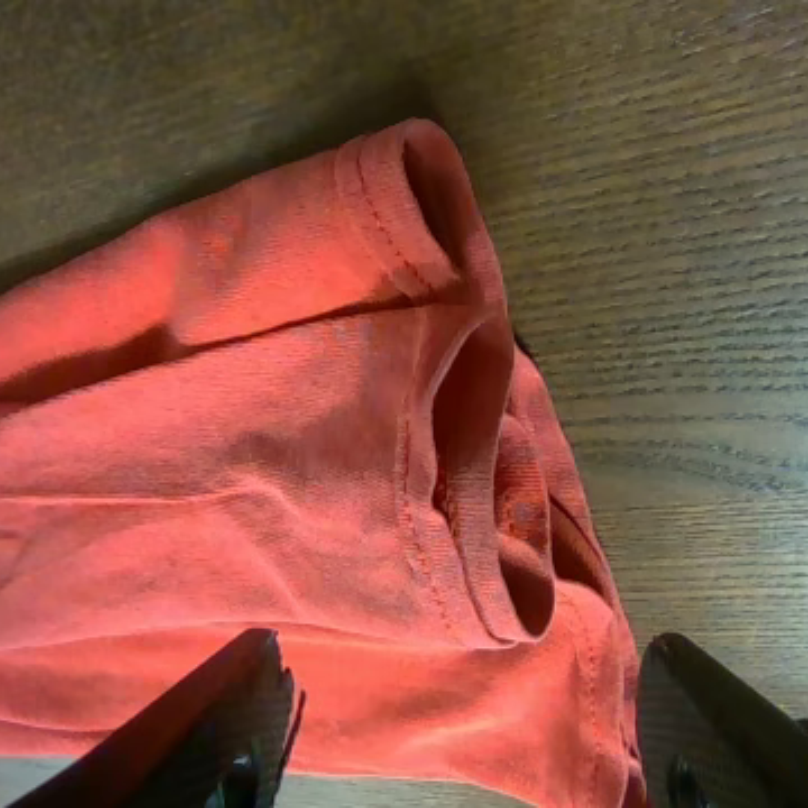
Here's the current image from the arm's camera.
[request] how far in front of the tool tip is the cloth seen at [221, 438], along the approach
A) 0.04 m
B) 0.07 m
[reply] B) 0.07 m
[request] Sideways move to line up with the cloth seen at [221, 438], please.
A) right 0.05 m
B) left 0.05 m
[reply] B) left 0.05 m
